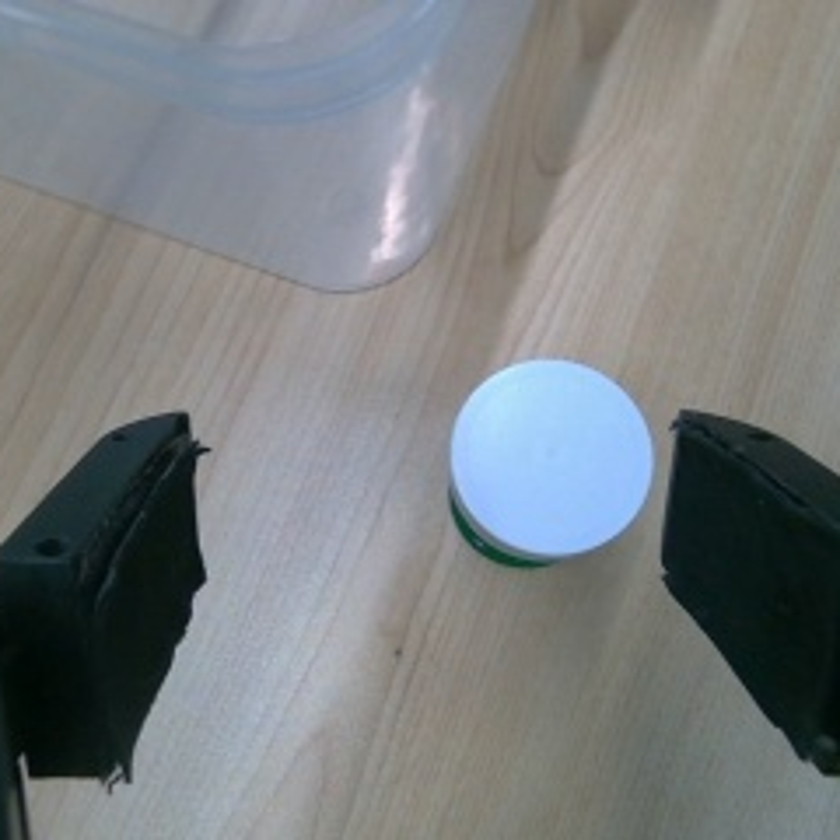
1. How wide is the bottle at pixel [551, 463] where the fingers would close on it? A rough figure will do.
4 centimeters
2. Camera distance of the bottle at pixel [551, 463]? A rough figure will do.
15 centimeters
